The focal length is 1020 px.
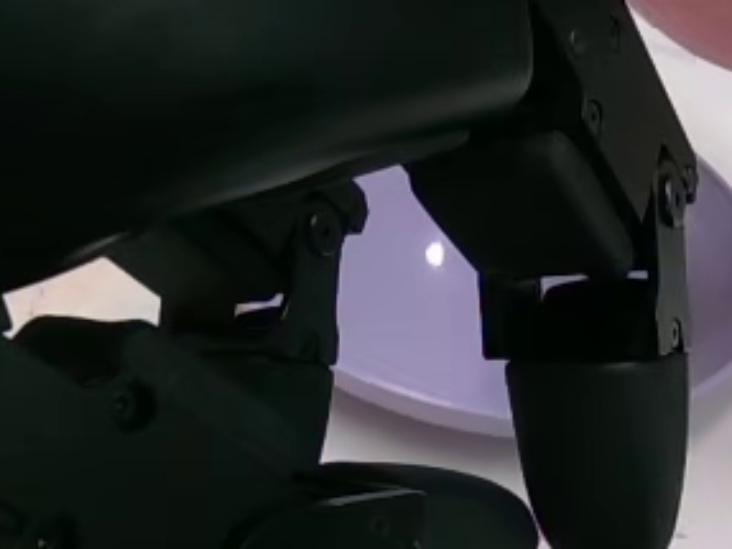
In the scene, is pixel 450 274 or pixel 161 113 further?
pixel 450 274

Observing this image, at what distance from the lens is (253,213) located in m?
0.117

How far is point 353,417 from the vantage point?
293 millimetres

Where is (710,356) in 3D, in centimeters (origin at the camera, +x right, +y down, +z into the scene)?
(11.1, 2.6, 31.5)

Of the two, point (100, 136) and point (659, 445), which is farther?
point (659, 445)

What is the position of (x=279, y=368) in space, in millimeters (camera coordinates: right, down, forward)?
(-10, 11, 120)

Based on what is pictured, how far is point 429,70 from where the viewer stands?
0.070 metres

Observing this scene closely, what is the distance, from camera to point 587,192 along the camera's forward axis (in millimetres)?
102

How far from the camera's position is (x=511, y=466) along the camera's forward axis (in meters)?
0.287

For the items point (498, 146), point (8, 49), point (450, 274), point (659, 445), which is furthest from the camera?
point (450, 274)

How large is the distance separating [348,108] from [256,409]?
0.040 m

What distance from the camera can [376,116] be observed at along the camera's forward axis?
0.222 feet

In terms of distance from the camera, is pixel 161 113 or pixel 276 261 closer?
pixel 161 113

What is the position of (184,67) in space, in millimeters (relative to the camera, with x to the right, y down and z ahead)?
(-10, -11, 59)

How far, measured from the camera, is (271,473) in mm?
95

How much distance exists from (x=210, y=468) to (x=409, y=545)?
2.8 centimetres

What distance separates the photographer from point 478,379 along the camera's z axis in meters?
0.311

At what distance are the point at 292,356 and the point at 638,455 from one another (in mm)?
43

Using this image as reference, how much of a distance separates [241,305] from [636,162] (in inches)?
1.90

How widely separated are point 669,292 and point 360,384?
0.165 m

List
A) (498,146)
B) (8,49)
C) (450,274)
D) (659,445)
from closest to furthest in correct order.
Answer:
(8,49) → (498,146) → (659,445) → (450,274)

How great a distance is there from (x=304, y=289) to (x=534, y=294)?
0.028m

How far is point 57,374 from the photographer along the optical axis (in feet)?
0.256
